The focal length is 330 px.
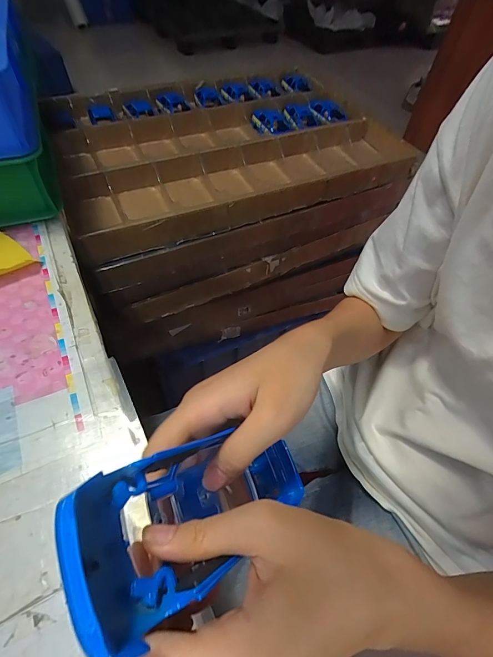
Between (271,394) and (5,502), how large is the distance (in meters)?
0.21

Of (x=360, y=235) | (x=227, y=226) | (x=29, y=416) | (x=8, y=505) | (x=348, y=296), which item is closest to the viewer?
(x=8, y=505)

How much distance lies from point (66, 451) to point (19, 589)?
0.08m

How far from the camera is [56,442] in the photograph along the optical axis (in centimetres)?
25.3

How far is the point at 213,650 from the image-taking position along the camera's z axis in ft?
0.35

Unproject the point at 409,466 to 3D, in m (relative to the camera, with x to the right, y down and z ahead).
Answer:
(0.180, 0.153, 0.369)

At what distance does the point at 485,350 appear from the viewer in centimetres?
26.7

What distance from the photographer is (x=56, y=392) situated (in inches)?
10.89

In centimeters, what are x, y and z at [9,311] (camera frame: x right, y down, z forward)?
(-22.7, -1.6, 31.9)

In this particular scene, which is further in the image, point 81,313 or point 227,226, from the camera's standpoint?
point 227,226

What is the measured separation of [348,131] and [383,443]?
0.64 meters

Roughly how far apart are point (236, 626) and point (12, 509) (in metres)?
0.20

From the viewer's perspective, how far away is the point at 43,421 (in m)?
0.26

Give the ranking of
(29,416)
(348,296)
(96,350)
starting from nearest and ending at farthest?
(29,416), (96,350), (348,296)

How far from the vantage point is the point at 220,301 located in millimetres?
739

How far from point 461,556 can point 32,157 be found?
608 mm

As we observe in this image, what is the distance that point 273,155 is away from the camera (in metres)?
0.67

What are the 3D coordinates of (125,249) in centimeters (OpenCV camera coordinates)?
(-17.9, -11.7, 49.4)

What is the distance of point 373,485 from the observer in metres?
0.41

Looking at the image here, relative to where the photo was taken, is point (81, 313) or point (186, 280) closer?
point (81, 313)

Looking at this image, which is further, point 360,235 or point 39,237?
point 360,235

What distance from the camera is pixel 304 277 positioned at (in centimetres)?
81.1

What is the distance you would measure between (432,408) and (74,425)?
351 mm
